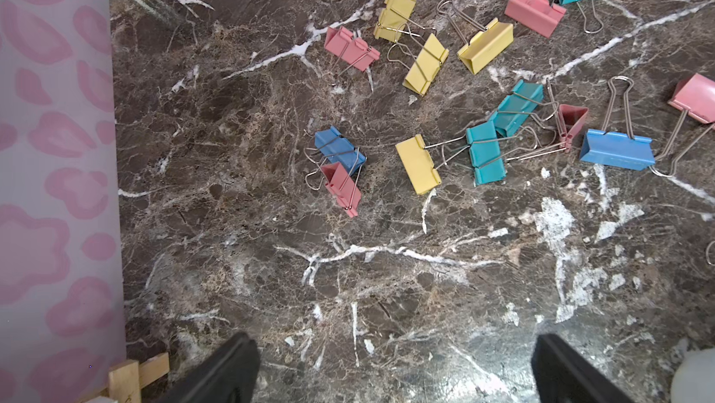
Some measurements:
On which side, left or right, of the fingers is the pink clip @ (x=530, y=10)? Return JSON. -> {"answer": "right"}
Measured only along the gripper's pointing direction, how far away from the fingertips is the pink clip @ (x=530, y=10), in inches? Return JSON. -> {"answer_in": 10}
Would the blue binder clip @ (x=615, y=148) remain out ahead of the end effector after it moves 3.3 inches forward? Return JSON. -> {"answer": true}
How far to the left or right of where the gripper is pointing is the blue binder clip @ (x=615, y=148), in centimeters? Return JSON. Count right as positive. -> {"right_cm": 19}
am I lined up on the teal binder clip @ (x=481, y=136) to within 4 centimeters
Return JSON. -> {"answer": false}
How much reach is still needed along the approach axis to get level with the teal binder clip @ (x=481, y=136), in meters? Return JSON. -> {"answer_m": 0.20}
